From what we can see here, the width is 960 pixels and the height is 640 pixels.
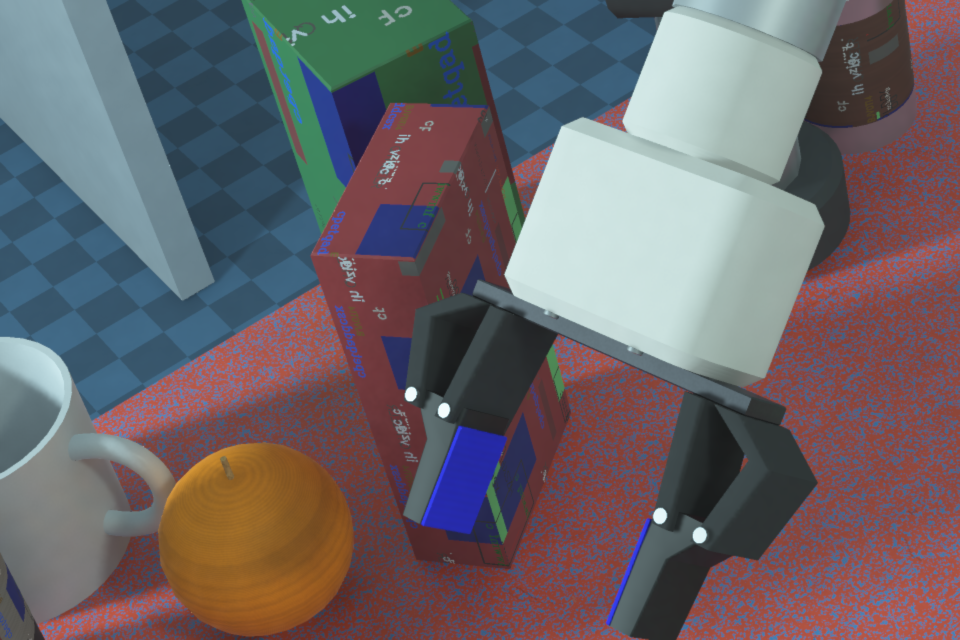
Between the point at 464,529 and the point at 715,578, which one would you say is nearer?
the point at 464,529

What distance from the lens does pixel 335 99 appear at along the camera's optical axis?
907mm

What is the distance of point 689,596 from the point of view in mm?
704

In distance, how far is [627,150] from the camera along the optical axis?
70.9 cm

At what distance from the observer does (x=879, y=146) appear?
3.447 ft

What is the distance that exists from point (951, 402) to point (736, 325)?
0.263 m

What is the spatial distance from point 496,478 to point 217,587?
11.1cm

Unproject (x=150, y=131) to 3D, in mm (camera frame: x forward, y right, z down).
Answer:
(2341, -324, -185)

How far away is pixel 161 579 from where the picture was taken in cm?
95.0

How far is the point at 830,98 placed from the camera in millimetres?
1034

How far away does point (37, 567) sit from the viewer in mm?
930

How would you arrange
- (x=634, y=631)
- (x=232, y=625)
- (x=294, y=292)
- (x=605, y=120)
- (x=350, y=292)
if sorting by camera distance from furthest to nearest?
(x=294, y=292) > (x=605, y=120) > (x=232, y=625) > (x=350, y=292) > (x=634, y=631)

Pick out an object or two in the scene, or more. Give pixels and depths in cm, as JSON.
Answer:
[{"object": "mug", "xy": [63, 484], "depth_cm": 92.1}]

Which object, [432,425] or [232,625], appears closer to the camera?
[432,425]

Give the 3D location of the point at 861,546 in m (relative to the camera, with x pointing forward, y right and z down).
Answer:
(0.884, 0.142, 0.084)

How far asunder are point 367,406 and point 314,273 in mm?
1593

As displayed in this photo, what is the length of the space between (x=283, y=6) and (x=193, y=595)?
240 millimetres

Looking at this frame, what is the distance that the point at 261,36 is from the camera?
97.0 cm
